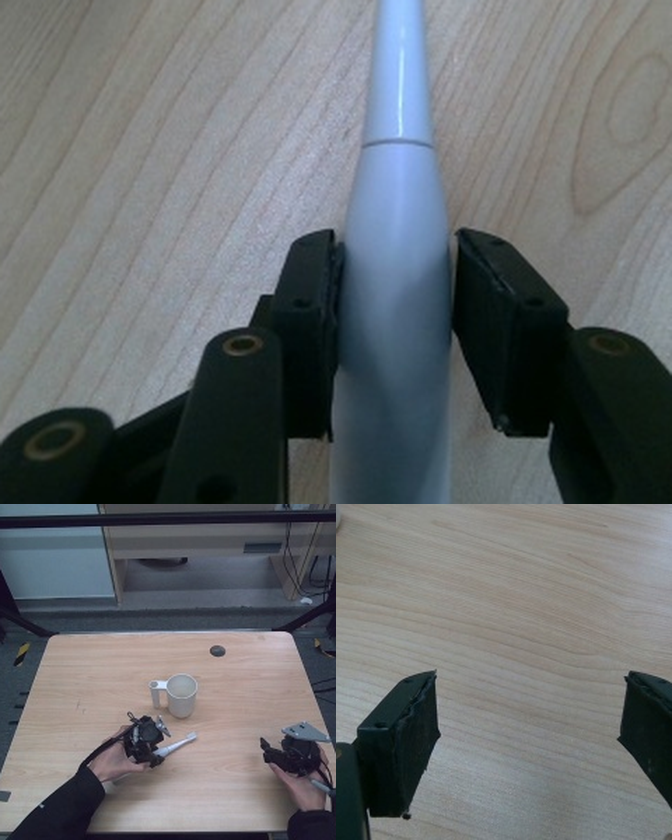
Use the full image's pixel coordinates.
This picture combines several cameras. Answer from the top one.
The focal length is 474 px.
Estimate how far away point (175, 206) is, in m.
0.11
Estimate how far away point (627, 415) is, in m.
0.06
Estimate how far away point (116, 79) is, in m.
0.12
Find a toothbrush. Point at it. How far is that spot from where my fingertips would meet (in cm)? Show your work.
Where the fingertips would meet: at (389, 269), depth ≈ 11.2 cm
Toothbrush: at (393, 264), depth ≈ 8.7 cm
Forward = object depth − fingertip depth = 8.7 − 11.2 = -2.5 cm
Right of the fingertips ≈ -0.2 cm
Down from the fingertips ≈ -0.2 cm
Straight-line distance = √(forward² + right² + down²) = √((-2.5)² + (-0.2)² + (-0.2)²) = 2.5 cm
